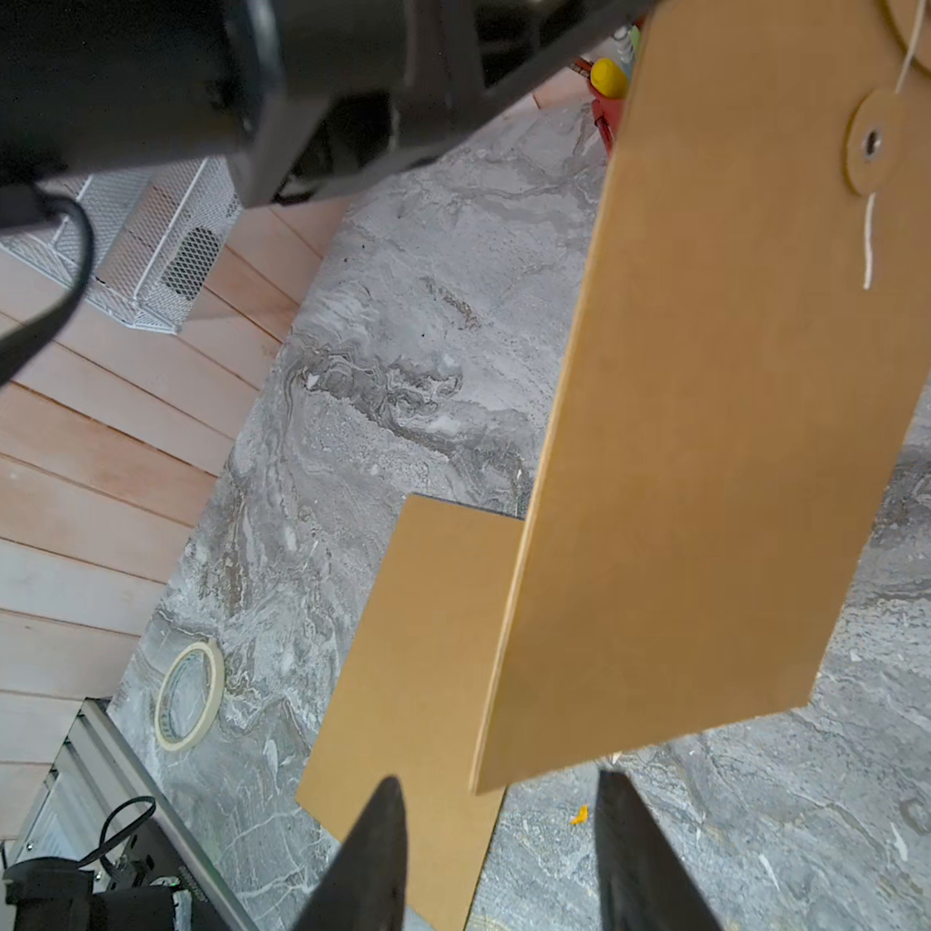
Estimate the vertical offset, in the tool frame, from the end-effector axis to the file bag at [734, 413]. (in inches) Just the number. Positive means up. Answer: 1.7
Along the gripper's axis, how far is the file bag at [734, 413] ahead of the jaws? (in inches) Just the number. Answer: 2.5
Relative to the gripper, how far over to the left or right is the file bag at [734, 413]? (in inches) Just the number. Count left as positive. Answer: -2.1
